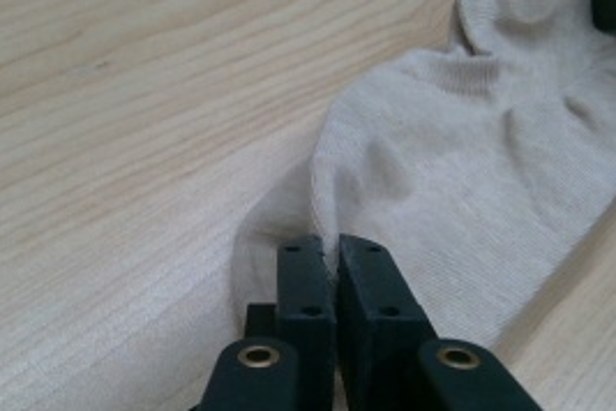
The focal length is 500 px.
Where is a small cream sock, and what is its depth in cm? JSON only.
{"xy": [485, 135], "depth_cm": 17.6}
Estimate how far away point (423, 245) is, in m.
0.15
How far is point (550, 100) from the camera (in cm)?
18.3
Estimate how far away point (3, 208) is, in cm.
15.1
